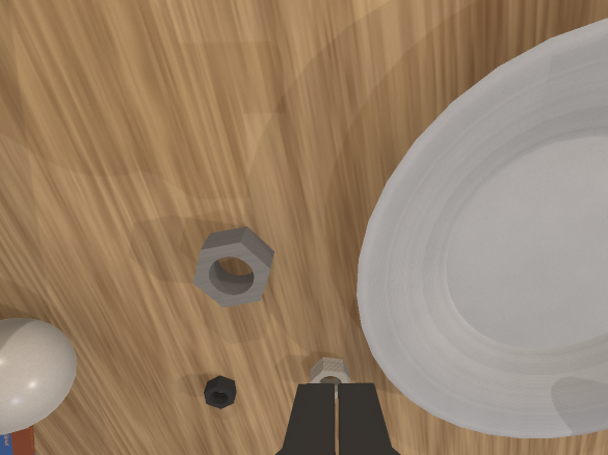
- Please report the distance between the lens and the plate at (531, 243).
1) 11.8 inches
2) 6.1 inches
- 2
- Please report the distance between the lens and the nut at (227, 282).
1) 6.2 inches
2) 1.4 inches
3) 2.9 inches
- 1
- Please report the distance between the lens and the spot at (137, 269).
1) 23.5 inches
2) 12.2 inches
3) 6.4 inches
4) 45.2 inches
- 3
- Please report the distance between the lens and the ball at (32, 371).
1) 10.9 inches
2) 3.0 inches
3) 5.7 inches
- 3
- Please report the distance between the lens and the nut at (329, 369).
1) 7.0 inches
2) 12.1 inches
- 1
